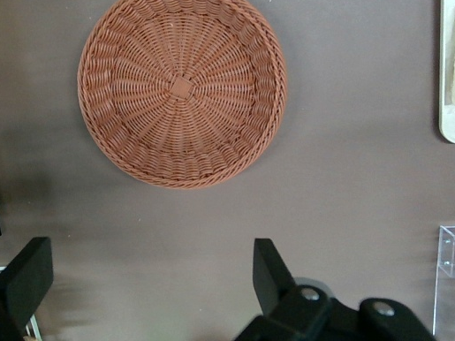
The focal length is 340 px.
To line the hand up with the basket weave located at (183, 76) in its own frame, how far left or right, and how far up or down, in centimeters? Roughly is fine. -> right 2, then up 8
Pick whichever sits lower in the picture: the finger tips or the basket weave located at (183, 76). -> the finger tips
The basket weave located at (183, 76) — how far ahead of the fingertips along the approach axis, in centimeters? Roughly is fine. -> 37
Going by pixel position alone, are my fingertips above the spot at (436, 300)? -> yes
